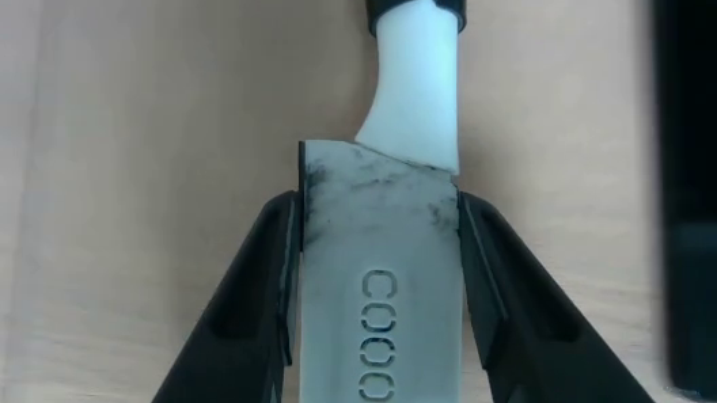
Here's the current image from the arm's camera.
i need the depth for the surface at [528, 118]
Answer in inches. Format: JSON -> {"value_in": 7}
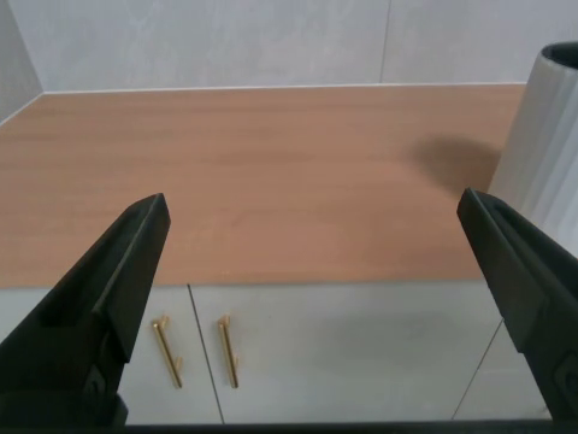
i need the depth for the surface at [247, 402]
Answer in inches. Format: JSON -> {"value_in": 26}
